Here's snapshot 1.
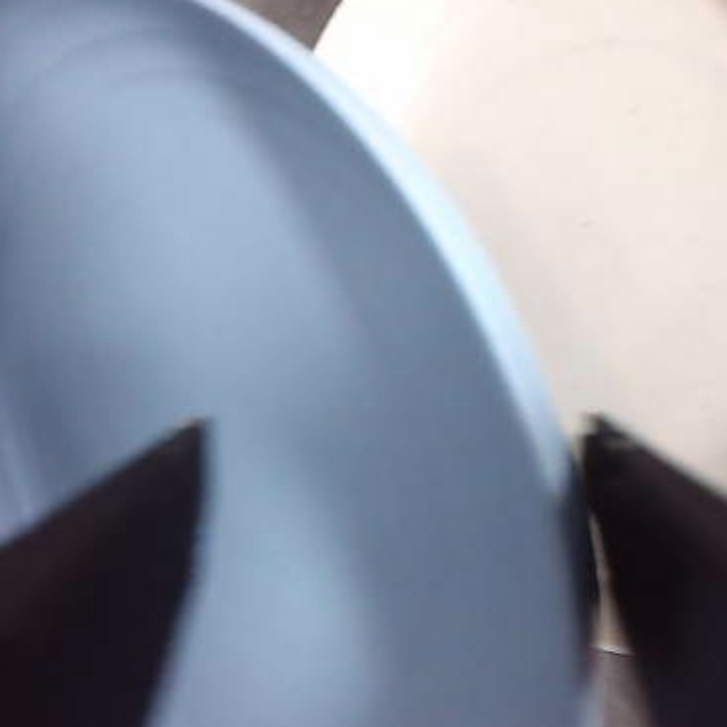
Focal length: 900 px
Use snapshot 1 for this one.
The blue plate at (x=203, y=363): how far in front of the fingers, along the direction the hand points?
4.6 centimetres
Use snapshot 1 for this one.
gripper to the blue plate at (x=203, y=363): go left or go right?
left
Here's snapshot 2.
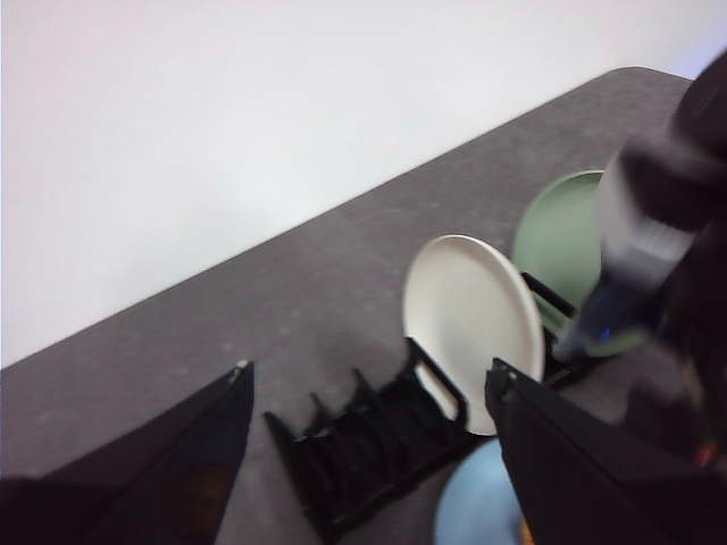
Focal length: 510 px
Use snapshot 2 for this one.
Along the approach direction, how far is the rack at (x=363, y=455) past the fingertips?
32.6 centimetres
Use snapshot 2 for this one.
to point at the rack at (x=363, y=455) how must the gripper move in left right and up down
left: 0.8 centimetres / down: 29.8 centimetres
